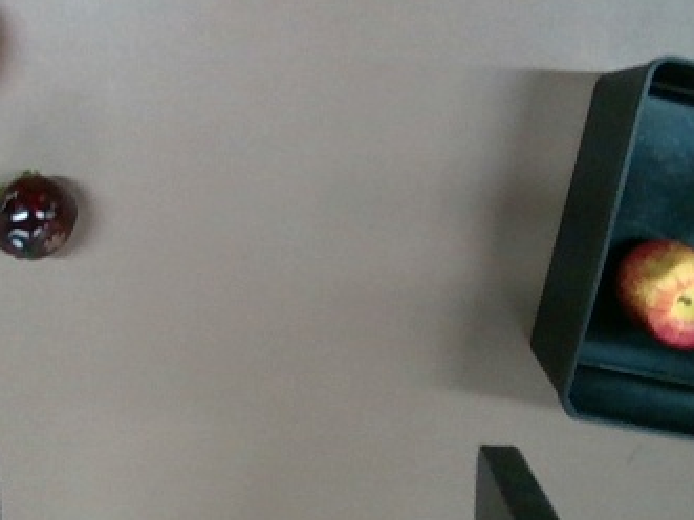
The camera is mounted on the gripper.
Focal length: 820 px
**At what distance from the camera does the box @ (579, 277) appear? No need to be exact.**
Roughly 22 in.

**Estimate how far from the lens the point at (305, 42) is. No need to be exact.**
Roughly 23 in.

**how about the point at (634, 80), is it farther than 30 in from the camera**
No.

